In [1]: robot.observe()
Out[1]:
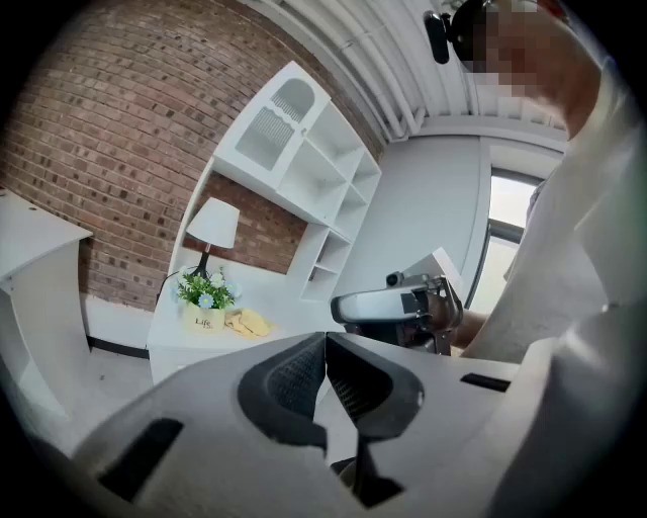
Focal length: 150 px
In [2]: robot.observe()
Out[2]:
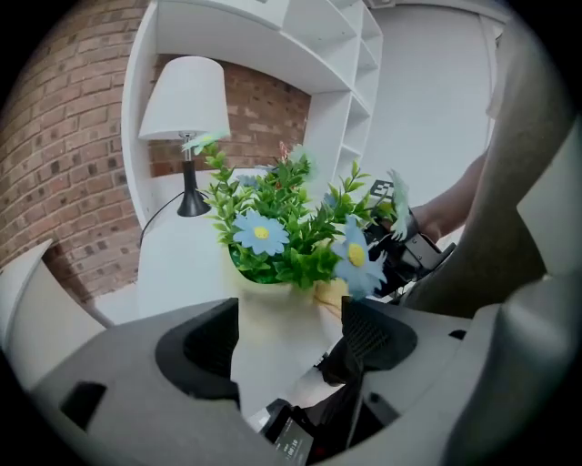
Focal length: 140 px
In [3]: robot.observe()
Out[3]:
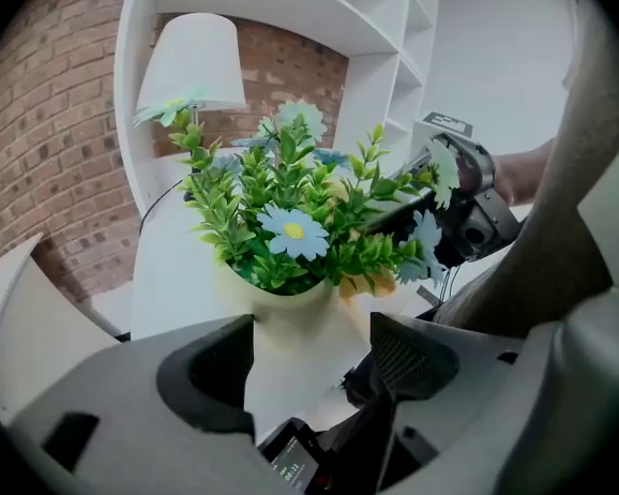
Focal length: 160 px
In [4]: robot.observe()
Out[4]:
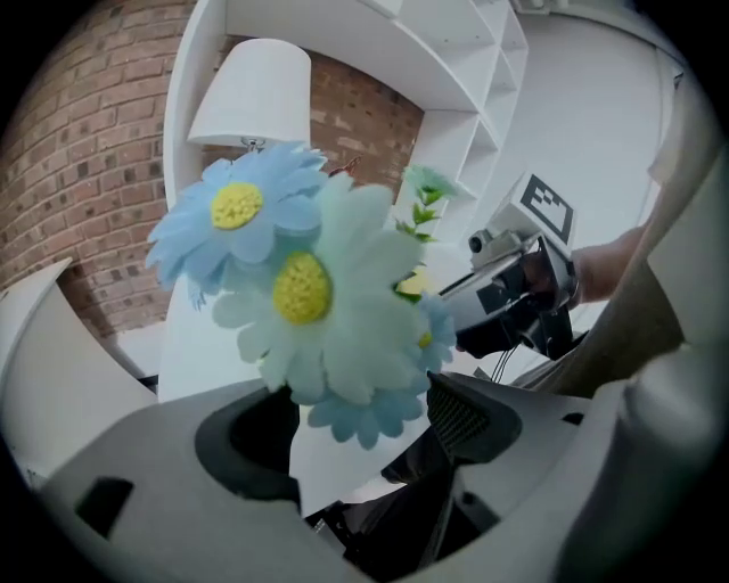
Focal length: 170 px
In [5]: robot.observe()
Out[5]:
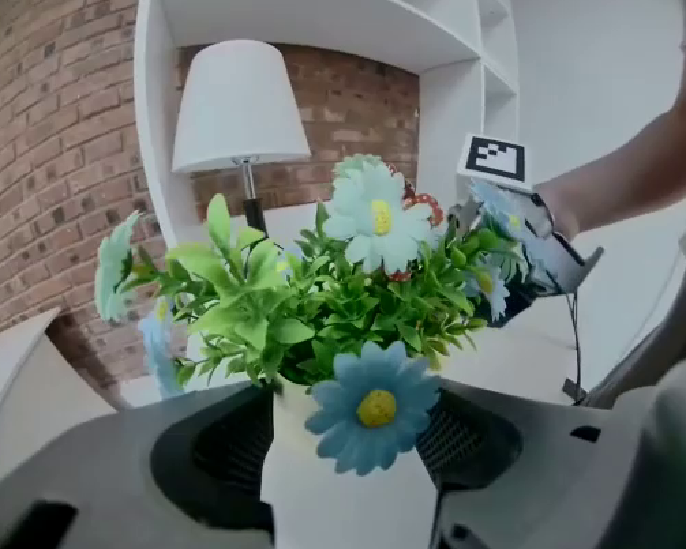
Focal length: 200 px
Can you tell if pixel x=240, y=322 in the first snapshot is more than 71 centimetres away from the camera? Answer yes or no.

no

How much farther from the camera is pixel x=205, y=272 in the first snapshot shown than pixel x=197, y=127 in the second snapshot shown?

42.2 centimetres

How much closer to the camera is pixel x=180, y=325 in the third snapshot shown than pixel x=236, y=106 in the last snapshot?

5.4 centimetres

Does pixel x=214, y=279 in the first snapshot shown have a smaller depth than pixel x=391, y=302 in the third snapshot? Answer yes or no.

no

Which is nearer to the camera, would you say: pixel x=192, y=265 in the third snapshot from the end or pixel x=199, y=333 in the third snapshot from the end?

pixel x=199, y=333 in the third snapshot from the end

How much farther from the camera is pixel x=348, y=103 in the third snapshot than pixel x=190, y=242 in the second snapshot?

28.8 centimetres

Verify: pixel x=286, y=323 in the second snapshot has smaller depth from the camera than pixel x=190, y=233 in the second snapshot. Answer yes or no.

yes

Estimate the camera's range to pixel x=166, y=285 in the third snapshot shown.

~17.0 centimetres

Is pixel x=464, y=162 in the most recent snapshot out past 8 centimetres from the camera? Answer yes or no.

yes

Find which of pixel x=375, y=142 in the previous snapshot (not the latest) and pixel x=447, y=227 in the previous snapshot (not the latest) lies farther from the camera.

pixel x=447, y=227 in the previous snapshot (not the latest)

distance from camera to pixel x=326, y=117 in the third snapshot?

~64.5 centimetres

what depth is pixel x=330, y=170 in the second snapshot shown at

~63.0 centimetres

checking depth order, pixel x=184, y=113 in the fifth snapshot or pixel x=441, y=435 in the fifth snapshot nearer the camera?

pixel x=441, y=435 in the fifth snapshot

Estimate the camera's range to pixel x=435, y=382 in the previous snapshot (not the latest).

~7.6 centimetres

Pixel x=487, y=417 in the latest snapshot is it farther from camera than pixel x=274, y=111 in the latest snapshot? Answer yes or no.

no

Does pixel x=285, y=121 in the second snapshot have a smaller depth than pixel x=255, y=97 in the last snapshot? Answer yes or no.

no

